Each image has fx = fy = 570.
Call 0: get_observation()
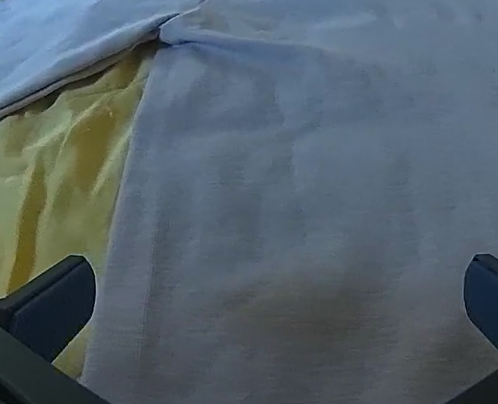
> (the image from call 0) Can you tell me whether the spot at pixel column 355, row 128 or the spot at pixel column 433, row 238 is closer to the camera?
The spot at pixel column 433, row 238
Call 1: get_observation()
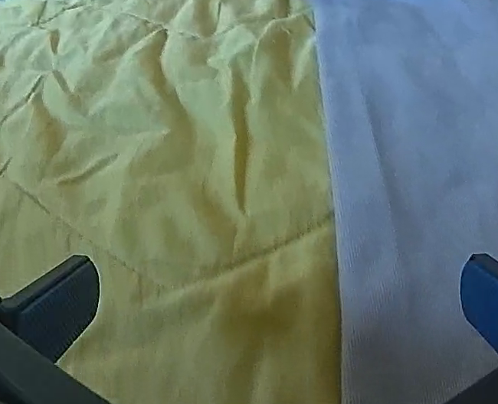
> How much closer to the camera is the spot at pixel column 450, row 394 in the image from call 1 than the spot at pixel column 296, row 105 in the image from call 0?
3.0 inches
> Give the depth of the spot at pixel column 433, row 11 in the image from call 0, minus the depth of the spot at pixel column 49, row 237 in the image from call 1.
1.9 inches
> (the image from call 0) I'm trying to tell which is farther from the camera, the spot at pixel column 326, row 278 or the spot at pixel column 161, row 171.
The spot at pixel column 161, row 171
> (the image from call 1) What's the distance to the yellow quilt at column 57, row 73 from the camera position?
11.0 inches
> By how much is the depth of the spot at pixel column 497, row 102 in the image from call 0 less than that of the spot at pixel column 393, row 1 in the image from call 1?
2.7 inches
